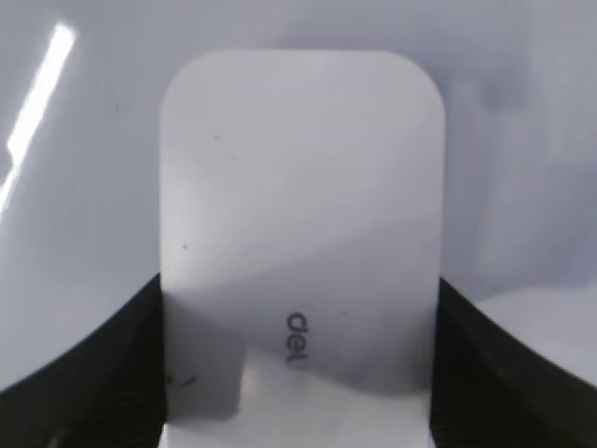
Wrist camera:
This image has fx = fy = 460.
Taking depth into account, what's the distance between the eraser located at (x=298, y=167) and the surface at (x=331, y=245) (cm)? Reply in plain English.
~1.8 cm
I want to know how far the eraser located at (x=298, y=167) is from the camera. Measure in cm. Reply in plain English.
It's about 9.4 cm away.
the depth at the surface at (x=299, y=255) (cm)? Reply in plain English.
I'd estimate 9.5 cm.
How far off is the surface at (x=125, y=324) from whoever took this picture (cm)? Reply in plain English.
Somewhere near 9.0 cm.
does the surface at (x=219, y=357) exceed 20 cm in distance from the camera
No
